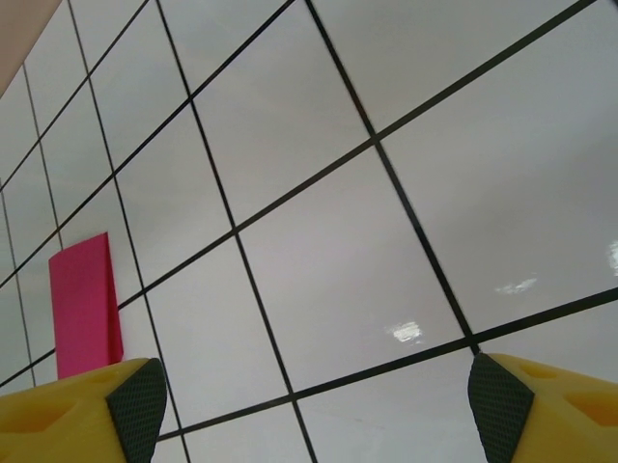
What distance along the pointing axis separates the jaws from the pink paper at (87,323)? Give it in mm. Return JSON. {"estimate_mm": 183}
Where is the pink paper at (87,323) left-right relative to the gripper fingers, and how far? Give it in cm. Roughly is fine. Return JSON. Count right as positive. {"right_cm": -19}
